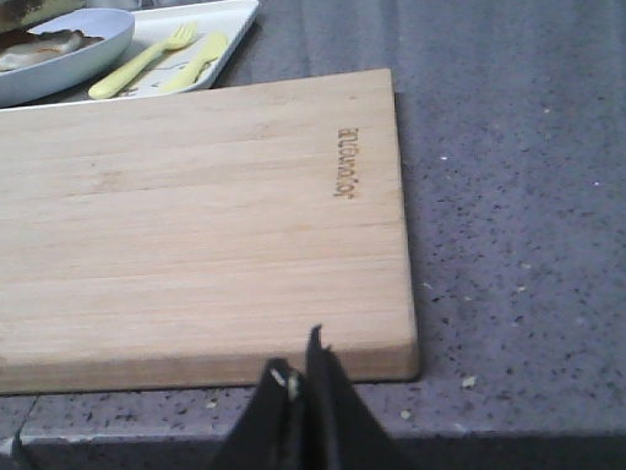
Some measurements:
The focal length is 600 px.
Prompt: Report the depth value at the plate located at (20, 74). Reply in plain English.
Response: I'd estimate 41.4 cm.

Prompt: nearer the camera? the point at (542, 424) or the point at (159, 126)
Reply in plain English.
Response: Going with the point at (542, 424).

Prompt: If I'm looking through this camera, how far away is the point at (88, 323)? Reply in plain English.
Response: Maybe 20.6 cm.

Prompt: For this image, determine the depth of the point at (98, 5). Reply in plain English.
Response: Its depth is about 74.4 cm.

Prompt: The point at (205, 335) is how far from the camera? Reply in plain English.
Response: The point at (205, 335) sits about 19.3 cm away.

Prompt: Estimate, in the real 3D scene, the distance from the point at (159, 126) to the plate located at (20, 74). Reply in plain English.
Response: Around 14.1 cm, point to point.

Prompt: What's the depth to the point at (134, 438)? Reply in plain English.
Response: About 18.5 cm from the camera.

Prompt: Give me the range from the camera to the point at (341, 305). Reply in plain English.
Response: Somewhere near 19.6 cm.

